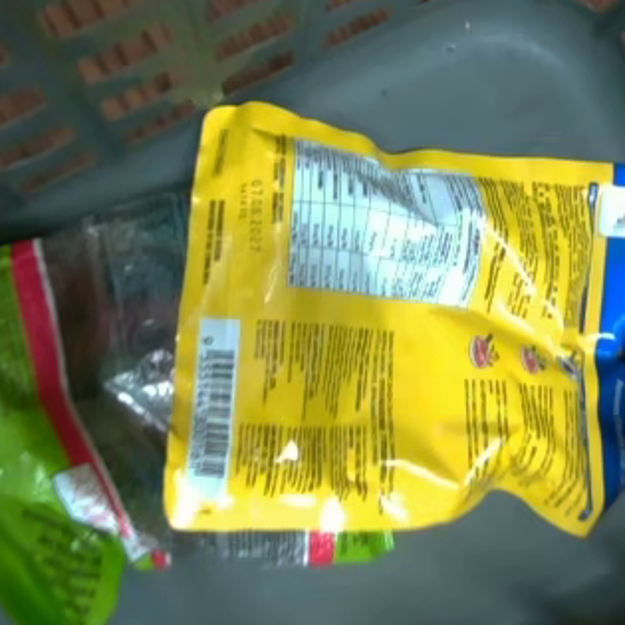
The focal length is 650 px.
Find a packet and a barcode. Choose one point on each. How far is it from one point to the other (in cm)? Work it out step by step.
Packet: pixel (421, 308), depth ~ 21.3 cm
Barcode: pixel (217, 334), depth ~ 19.3 cm
Offset across the image ~ 6.5 cm
Depth offset = 21.3 - 19.3 = 2.0 cm
Total distance = sqrt(offset across the image**2 + depth offset**2) = sqrt(6.5**2 + 2.0**2) = 6.8 cm
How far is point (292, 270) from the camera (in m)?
0.197
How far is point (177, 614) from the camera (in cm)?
23.1
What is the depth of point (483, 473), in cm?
20.3
